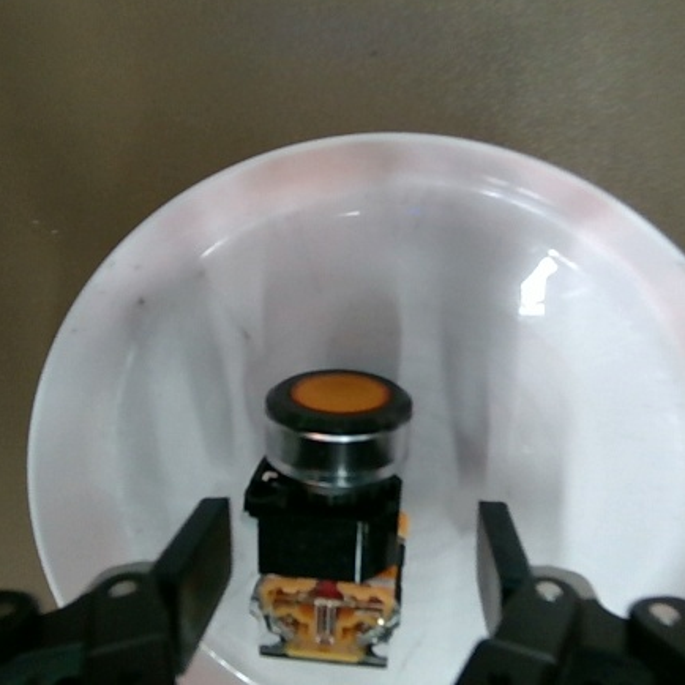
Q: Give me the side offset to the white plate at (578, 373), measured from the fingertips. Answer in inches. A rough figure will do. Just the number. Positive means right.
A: +2
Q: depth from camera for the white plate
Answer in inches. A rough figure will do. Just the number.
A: 6
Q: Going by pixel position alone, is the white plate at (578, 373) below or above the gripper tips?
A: above
